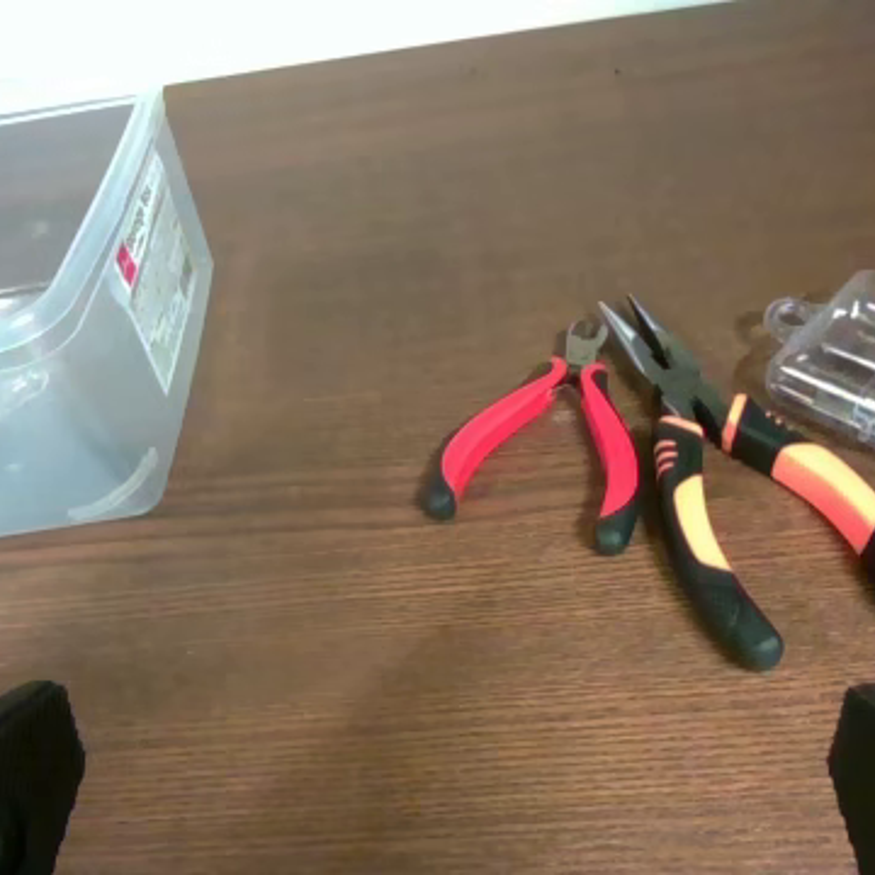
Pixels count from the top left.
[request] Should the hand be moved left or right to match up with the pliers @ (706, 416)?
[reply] Right, as far as I can tell.
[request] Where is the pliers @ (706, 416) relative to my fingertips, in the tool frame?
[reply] It's 89 mm to the right, 40 mm down and 187 mm forward.
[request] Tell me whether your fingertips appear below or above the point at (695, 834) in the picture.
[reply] The fingertips appear above the point at (695, 834) in the picture.
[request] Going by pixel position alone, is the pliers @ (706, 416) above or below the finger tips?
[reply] In the photo, the pliers @ (706, 416) is above the finger tips.
